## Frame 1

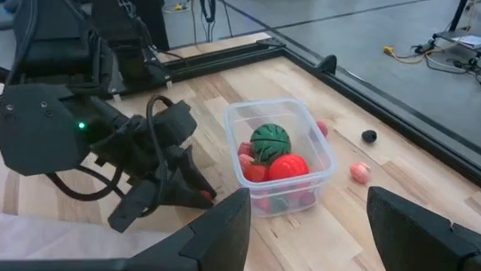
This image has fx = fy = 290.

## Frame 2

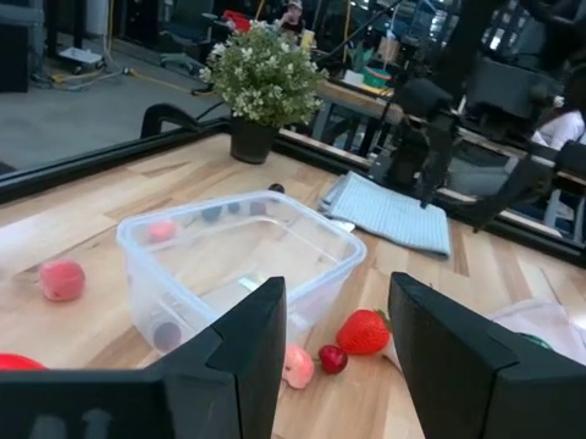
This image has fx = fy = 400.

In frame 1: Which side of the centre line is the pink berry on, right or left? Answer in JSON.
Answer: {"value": "right"}
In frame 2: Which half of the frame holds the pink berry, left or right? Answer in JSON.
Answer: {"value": "left"}
